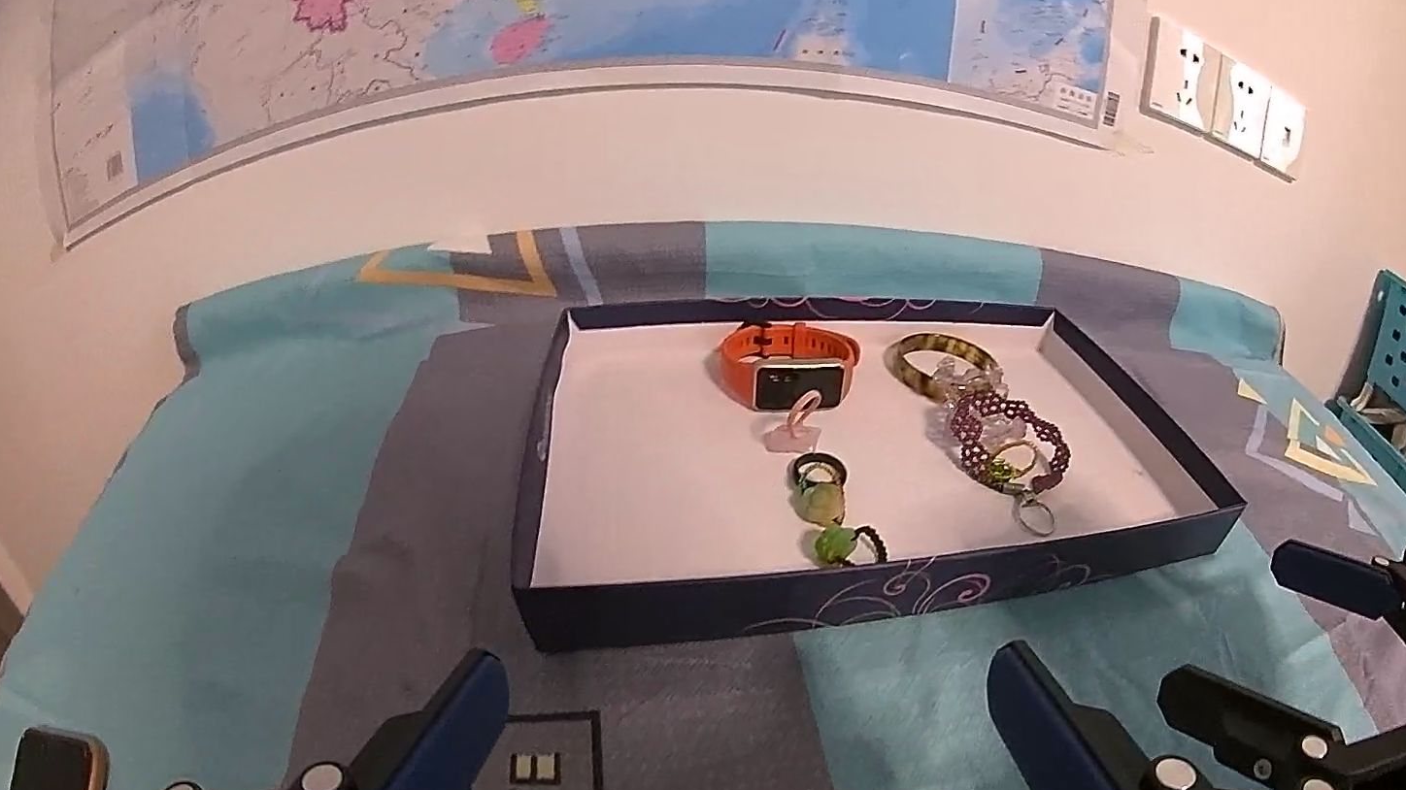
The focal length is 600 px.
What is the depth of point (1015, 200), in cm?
38.0
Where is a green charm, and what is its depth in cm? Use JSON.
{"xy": [835, 542], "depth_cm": 20.4}
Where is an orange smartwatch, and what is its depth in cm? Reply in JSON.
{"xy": [770, 366], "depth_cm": 26.2}
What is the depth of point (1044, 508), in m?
0.238
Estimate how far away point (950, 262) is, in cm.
38.9
